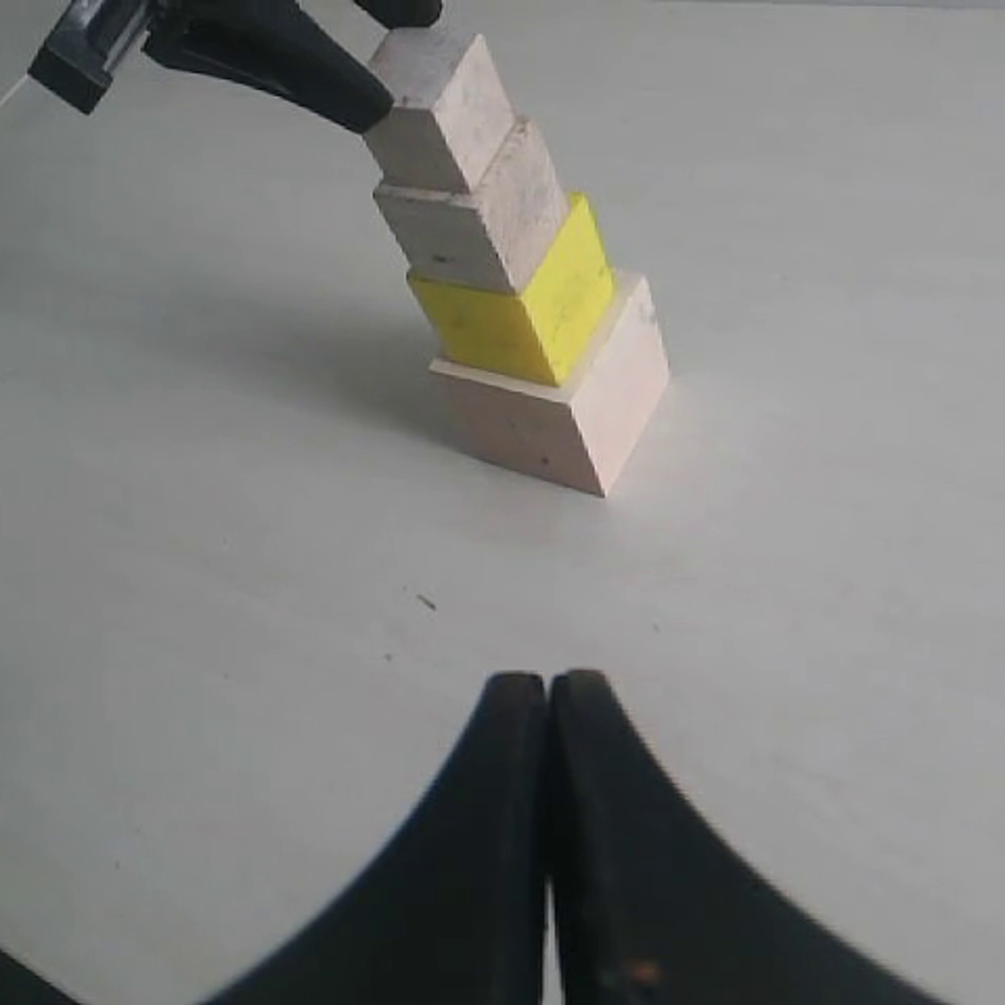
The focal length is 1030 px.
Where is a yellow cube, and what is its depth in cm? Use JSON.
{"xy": [526, 336], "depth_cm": 43.7}
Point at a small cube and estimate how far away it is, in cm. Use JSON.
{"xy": [451, 120], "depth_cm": 35.9}
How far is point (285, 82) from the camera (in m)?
0.349
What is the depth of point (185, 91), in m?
0.870
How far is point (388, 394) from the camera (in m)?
0.606
